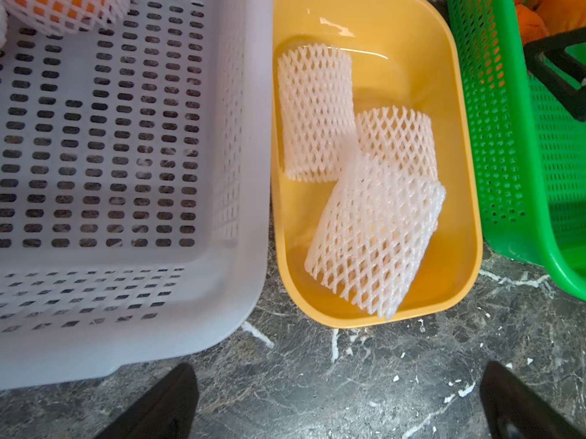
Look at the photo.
Operator: What's the horizontal offset of the green basket at 576,213 from the tool tip in this view in centimeters?
Robot: right: 29.6
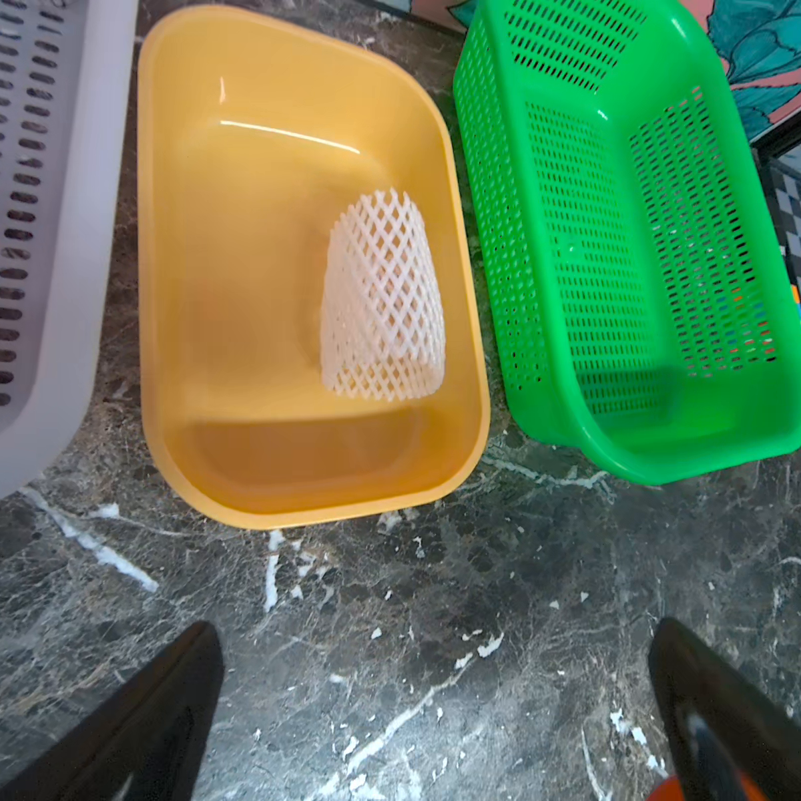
Operator: What's the horizontal offset of the yellow tub at 284,123 from the tool tip in this view in centimeters?
Robot: left: 9.4
